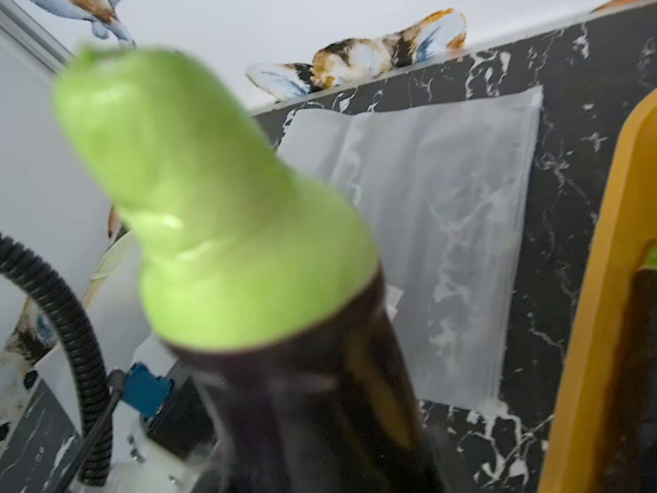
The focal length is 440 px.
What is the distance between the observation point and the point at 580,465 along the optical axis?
7.72 inches

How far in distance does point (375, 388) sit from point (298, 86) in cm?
53.8

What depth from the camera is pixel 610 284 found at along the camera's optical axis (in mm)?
213

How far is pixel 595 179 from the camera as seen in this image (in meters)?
0.301

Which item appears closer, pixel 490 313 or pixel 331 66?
pixel 490 313

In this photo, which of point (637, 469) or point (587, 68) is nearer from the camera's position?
point (637, 469)

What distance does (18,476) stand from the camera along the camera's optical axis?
0.481m

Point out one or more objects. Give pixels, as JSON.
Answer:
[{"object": "eggplant", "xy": [250, 309]}]

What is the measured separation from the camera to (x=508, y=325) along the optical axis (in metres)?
0.288

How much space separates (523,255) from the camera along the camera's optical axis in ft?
0.998

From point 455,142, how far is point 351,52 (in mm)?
188

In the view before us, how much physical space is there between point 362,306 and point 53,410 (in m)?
0.554

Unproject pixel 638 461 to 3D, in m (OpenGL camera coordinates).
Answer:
(0.136, -0.086, -0.197)

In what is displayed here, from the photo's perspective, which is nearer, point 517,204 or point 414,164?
point 517,204

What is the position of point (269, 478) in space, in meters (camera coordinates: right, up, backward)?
(-0.009, -0.031, -0.068)

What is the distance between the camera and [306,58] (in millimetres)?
516

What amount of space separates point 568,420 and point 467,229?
165 millimetres

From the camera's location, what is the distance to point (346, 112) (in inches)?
19.00
